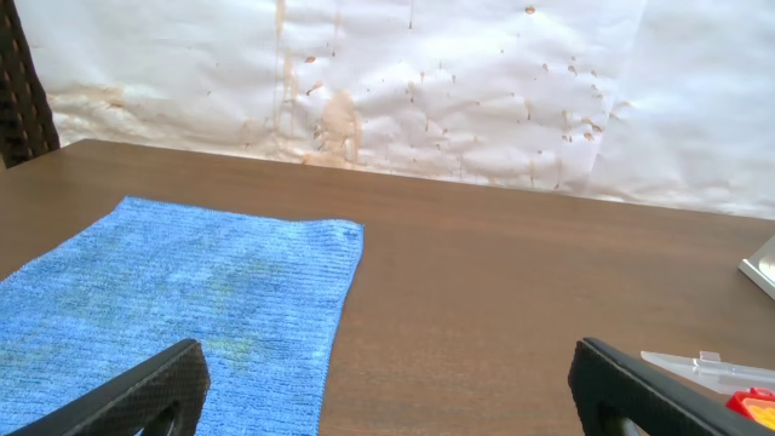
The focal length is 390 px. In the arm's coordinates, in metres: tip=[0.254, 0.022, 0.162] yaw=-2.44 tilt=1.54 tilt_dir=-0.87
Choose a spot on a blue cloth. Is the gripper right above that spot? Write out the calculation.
Blue cloth: at (176, 273)
Going straight down, the gripper lands: below the image
Gap right in the image ≈ -0.194 m
Gap up in the image ≈ 0.223 m
Image right, in the arm's axes = (cos(yaw), sin(yaw)) = (cos(-2.44), sin(-2.44)) = (-0.764, -0.645)
Image up, in the arm's axes = (-sin(yaw), cos(yaw)) = (0.645, -0.764)
Move = gap right × image right + gap up × image up = -0.194 × (-0.764, -0.645) + 0.223 × (0.645, -0.764) = (0.292, -0.045) m
Target = tip + move = (0.254, 0.022) + (0.292, -0.045) = (0.546, -0.023) m
Distance to move = √(0.292² + (-0.045)²) = 0.295 m
Lined up (within 0.02 m)? 0.295 ≥ 0.02, so no
